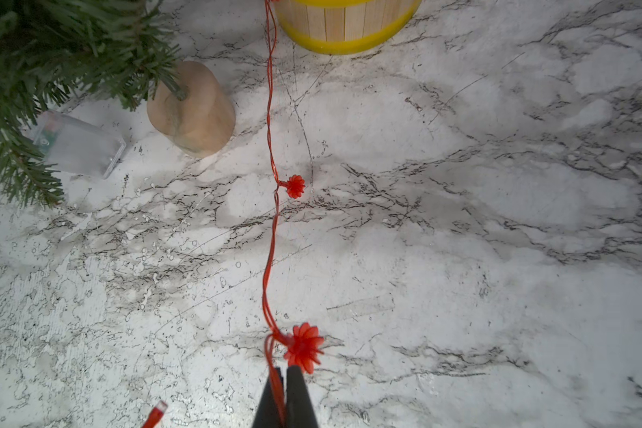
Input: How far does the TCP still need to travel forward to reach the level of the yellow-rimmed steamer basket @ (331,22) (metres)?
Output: 0.25
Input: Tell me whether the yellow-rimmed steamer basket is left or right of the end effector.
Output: right
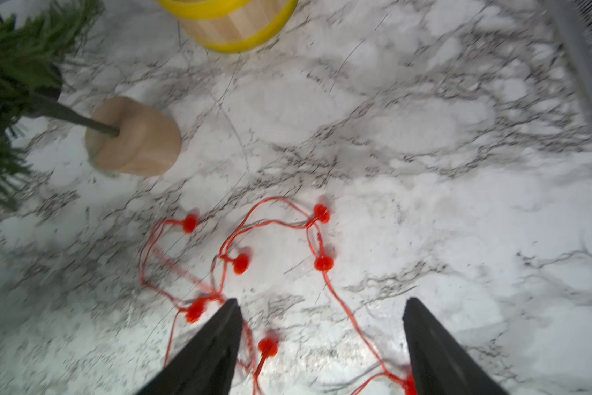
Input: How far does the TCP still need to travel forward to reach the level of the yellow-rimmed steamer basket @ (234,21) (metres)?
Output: 0.22
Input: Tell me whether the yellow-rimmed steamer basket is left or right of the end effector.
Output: left
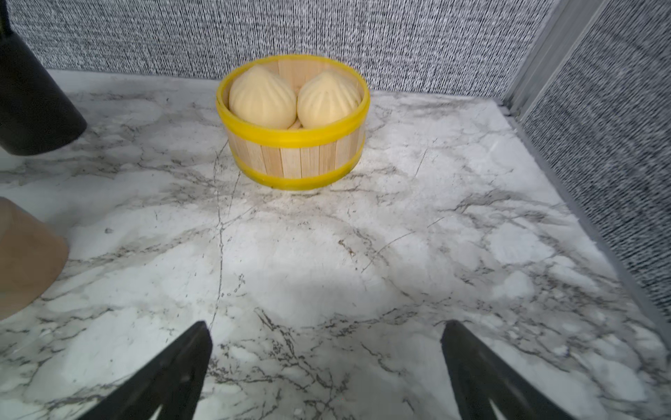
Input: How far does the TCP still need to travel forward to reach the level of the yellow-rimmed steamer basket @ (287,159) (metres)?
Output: 0.15
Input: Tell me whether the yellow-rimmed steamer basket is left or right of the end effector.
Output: left
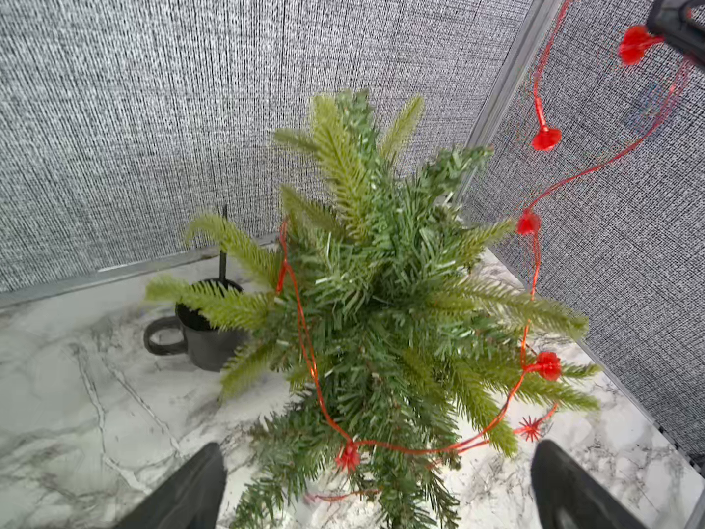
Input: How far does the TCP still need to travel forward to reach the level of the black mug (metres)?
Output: 0.26
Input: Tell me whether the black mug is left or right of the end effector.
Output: left
